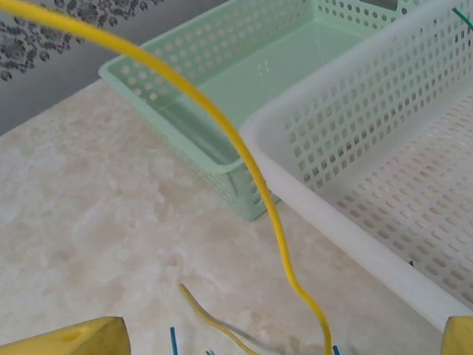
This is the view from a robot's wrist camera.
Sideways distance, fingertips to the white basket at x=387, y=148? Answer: 10.2 cm right
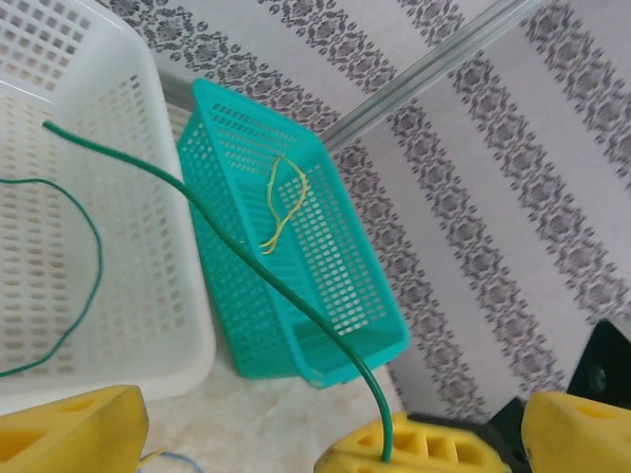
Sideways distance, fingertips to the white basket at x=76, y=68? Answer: 24.1 cm left
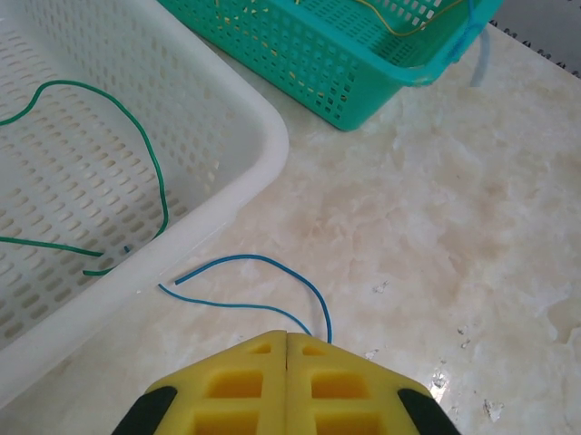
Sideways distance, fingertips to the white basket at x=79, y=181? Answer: 15.5 cm left
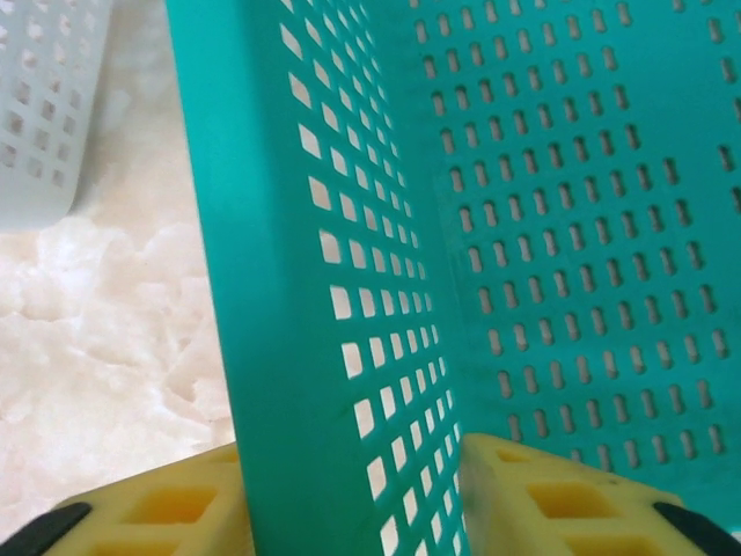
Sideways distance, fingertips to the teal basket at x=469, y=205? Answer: 3.5 cm right
